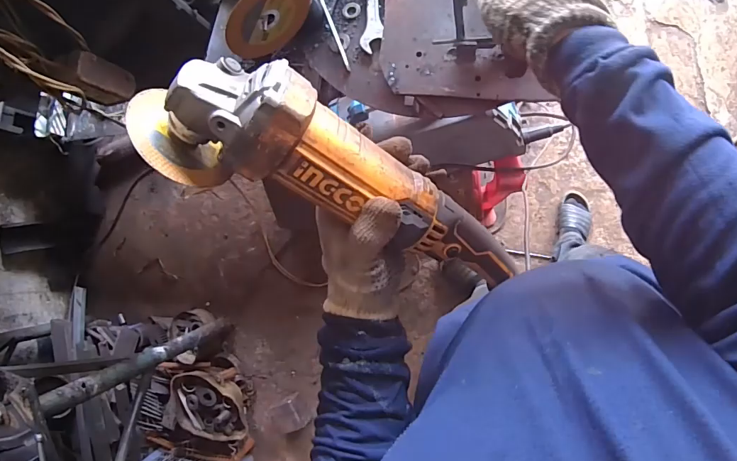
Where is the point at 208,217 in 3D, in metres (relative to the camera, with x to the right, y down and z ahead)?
(-0.585, -0.040, 1.509)

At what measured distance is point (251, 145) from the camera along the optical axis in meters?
0.275

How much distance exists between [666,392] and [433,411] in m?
0.167

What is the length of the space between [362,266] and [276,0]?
30.9 centimetres

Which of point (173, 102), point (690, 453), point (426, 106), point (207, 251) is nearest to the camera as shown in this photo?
point (690, 453)

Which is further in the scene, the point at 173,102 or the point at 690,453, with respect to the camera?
the point at 173,102

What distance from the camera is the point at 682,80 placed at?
3.716 feet

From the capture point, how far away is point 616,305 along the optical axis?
0.904ft

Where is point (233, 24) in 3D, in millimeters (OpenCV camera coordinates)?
(-158, -214, 422)

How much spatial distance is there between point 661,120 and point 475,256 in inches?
8.61

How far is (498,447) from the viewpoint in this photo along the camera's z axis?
9.06 inches

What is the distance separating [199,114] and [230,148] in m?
0.032

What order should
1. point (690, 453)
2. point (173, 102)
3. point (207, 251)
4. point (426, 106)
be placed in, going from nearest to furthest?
point (690, 453), point (173, 102), point (426, 106), point (207, 251)

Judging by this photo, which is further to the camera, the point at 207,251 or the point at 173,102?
the point at 207,251

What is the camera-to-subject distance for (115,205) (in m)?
1.622

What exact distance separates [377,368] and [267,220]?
1146 millimetres

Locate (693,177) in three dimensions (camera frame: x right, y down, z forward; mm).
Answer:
(182, -29, 196)

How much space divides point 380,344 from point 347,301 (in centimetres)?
4.8

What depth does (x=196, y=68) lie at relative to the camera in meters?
0.271

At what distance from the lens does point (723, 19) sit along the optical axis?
3.606ft

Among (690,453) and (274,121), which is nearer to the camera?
(690,453)

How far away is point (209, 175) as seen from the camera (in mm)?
295

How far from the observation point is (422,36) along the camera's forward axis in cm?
50.3
